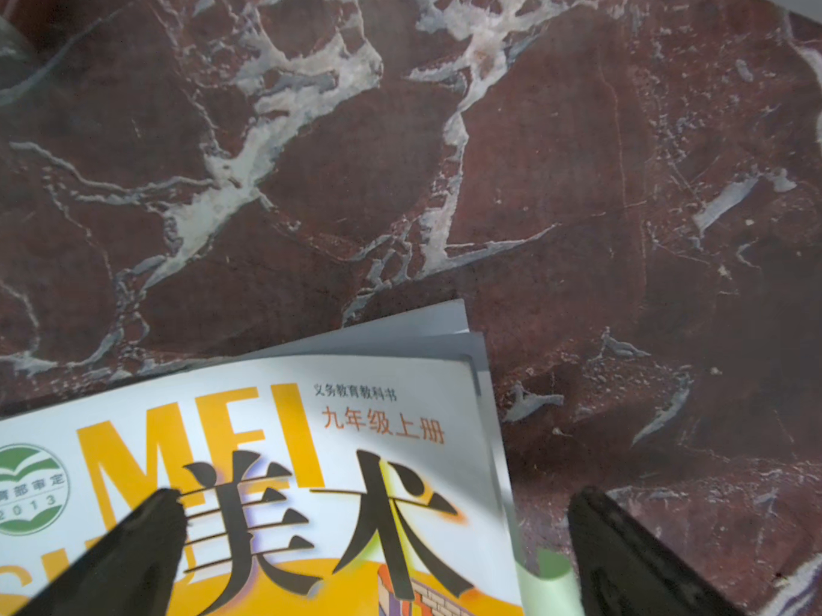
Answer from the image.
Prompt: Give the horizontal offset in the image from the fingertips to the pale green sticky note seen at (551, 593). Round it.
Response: 5 cm right

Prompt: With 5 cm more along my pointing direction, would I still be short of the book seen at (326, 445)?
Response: no

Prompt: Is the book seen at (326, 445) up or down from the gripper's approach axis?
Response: down

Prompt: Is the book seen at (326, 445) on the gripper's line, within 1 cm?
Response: no

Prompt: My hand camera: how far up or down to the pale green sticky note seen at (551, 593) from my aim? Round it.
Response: 3 cm down

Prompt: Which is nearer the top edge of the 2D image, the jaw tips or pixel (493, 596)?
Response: the jaw tips

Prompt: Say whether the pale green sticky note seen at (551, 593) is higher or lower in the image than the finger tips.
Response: lower

